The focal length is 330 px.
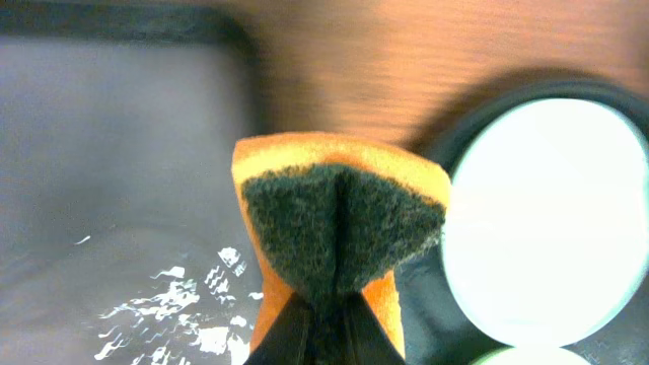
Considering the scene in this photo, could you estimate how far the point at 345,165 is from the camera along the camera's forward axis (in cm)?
10.1

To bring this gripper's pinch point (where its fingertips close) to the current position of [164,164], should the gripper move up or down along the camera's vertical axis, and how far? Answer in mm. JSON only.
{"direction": "up", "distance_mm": 45}

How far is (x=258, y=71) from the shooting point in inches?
8.03

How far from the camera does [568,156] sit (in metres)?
0.247

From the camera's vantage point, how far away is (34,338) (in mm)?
188

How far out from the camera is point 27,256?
0.183 m

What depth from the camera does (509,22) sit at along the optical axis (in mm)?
243

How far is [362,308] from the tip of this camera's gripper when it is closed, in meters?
0.023

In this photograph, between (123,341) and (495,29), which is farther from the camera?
(495,29)

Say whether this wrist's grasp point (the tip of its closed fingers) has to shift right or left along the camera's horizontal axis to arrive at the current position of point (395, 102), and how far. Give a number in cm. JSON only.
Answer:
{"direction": "right", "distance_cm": 4.8}

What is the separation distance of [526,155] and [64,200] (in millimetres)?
305

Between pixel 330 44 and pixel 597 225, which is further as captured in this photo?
pixel 597 225

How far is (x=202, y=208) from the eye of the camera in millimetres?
203

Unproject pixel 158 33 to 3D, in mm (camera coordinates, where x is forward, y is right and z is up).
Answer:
(188, -97, 86)

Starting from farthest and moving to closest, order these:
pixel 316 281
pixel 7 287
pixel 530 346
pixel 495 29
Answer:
1. pixel 530 346
2. pixel 495 29
3. pixel 7 287
4. pixel 316 281

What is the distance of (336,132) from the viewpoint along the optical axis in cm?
21.9

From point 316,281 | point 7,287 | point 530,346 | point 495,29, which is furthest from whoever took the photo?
point 530,346

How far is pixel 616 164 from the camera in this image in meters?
0.255

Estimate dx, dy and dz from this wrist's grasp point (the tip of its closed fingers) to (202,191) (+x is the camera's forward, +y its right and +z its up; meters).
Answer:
(0.107, -0.076, 0.029)

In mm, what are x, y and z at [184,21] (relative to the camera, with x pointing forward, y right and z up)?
(190, -84, 94)

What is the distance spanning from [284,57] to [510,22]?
0.172 meters

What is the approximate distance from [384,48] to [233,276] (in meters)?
0.181

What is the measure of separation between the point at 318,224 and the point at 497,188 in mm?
195

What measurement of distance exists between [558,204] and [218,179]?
0.253 meters

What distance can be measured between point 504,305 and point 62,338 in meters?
0.299

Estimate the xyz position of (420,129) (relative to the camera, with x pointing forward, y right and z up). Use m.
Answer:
(0.234, 0.065, 0.038)

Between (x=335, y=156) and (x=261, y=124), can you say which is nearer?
(x=335, y=156)
